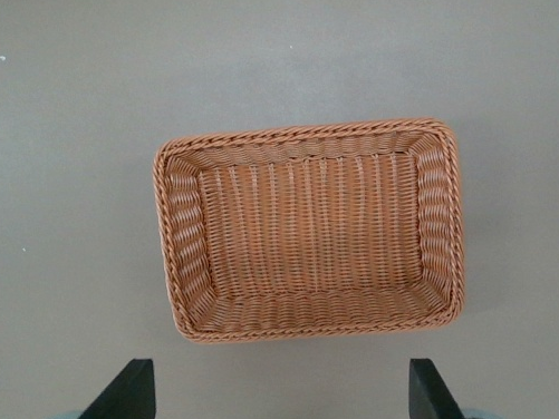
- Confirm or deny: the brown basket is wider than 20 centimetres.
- yep
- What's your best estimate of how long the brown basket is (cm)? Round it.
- 34 centimetres
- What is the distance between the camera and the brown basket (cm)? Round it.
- 55 centimetres
